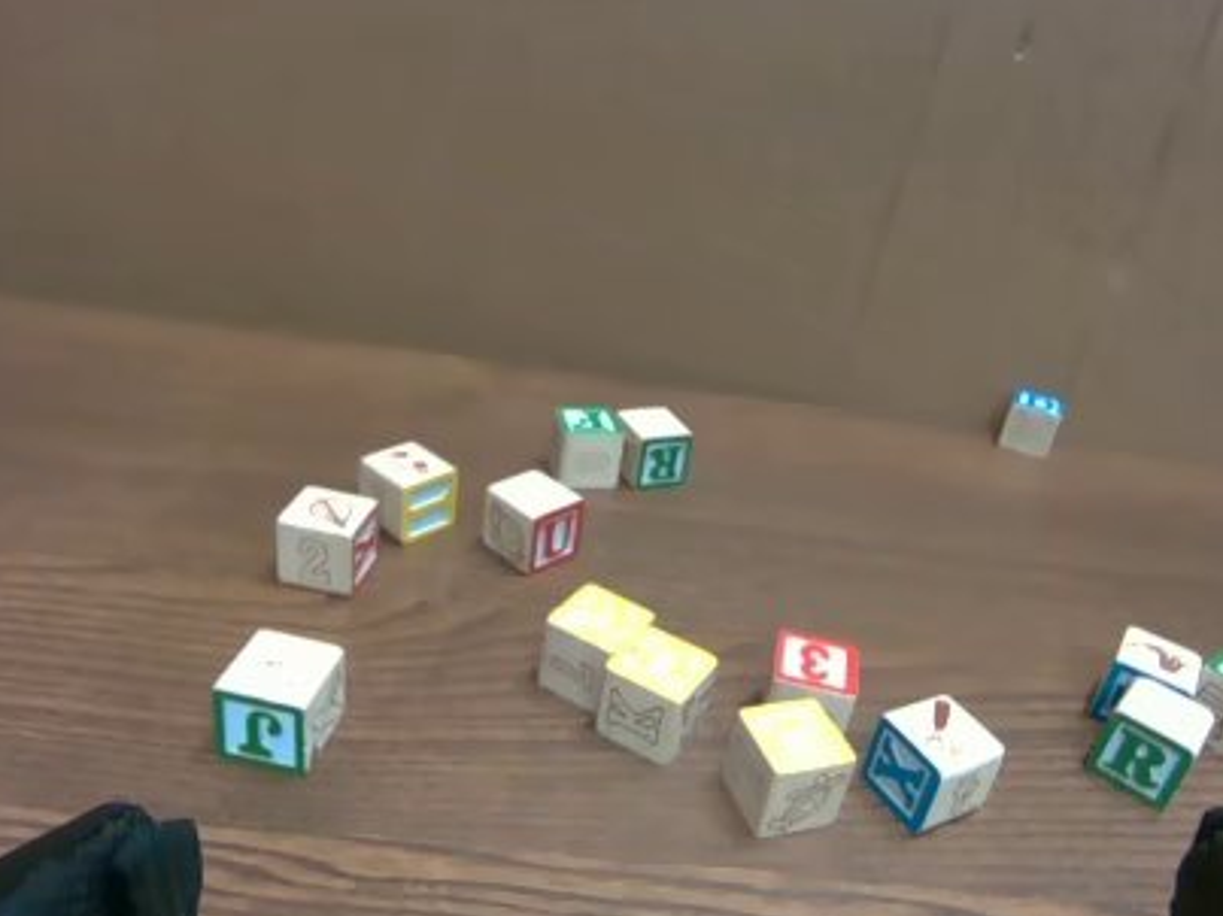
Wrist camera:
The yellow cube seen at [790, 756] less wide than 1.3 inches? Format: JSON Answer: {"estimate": false}
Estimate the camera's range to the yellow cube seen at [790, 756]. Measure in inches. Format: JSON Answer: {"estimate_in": 12.2}
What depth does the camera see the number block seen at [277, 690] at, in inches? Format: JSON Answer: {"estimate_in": 11.8}
